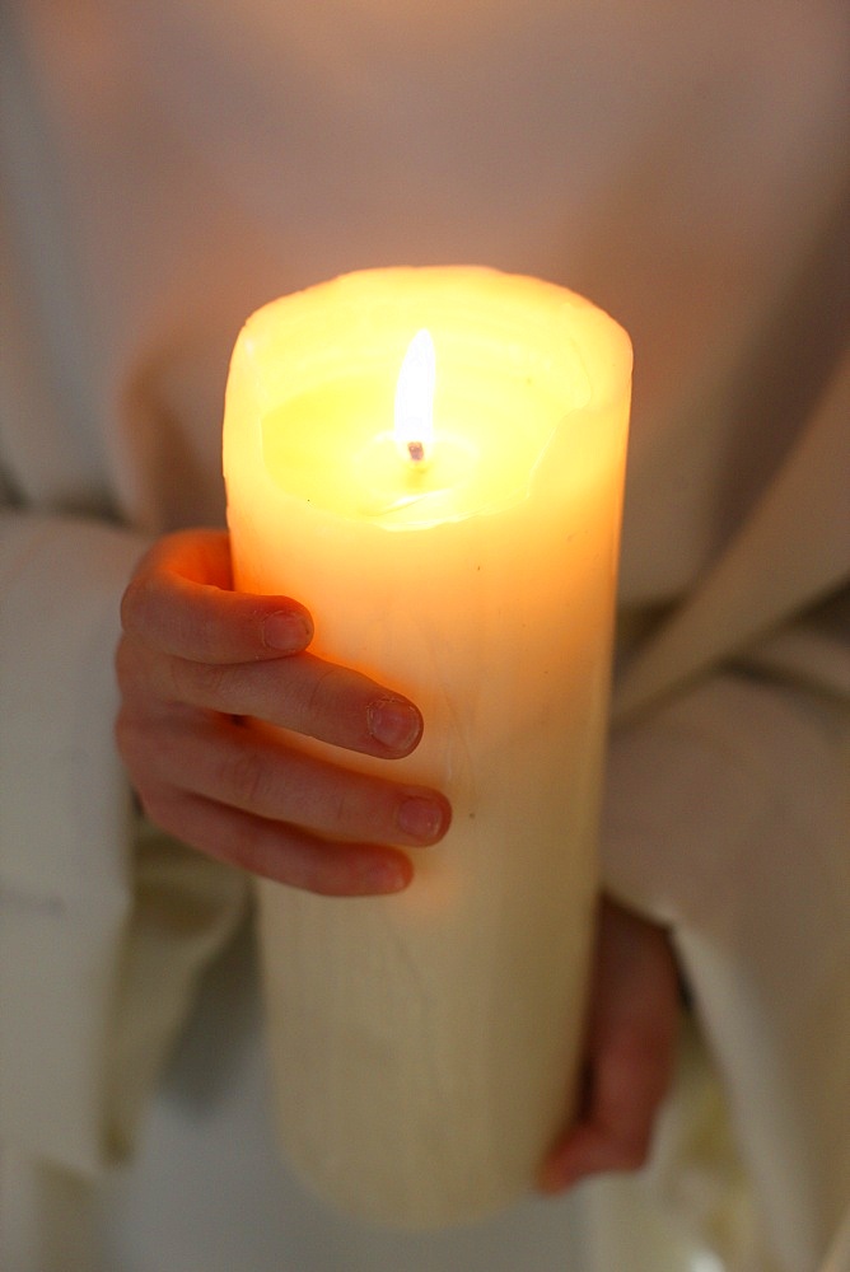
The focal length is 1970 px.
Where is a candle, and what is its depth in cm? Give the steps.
Pixel: (491, 687)
Opposite edges: (438, 1221), (445, 267)
Apparent span = √((445 − 438)² + (1221 − 267)²) = 954 px
Real span ≈ 19.7 cm
Distance = focal length × real span ÷ apparent span = 1970 × 19.7 ÷ 954 = 40.7 cm
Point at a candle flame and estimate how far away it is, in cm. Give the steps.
Pixel: (416, 400)
Opposite edges: (412, 463), (423, 328)
Apparent span = √((423 − 412)² + (463 − 328)²) = 135 px
Real span ≈ 2.6 cm
Distance = focal length × real span ÷ apparent span = 1970 × 2.6 ÷ 135 = 37.9 cm
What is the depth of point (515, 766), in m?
0.393
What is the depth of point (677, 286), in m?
0.479
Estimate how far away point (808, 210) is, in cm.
47.1
